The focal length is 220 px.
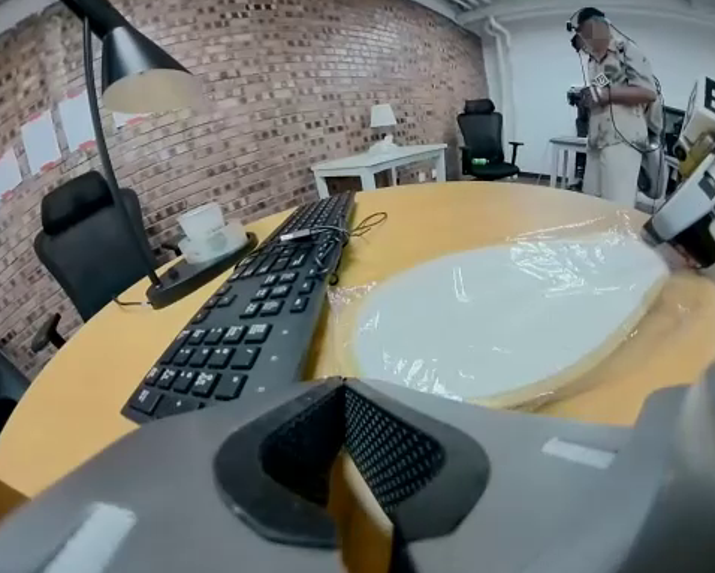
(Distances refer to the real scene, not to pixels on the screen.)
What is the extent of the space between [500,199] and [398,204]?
178 millimetres

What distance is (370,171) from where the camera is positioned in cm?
110.7

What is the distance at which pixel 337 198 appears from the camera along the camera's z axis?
393 millimetres

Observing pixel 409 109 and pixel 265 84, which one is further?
pixel 409 109

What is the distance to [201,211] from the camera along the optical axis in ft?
0.950

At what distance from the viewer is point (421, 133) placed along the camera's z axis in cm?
203.8

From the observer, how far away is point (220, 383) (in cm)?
10.6

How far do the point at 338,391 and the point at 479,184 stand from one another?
1.627 feet

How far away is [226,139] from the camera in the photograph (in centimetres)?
104.3

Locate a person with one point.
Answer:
(611, 87)

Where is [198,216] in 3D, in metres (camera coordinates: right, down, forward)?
(-0.243, -0.106, 0.287)

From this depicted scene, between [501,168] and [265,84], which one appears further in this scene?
[501,168]

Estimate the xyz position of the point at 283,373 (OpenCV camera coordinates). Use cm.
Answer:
(-3.7, 4.5, 10.8)

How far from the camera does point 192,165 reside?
0.978 metres

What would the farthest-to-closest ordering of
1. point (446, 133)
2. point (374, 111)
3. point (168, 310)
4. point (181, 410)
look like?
point (446, 133), point (374, 111), point (168, 310), point (181, 410)

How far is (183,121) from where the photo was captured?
2.775 ft

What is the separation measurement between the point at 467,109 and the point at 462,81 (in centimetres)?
86.6

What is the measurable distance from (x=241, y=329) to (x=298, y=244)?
0.126 metres
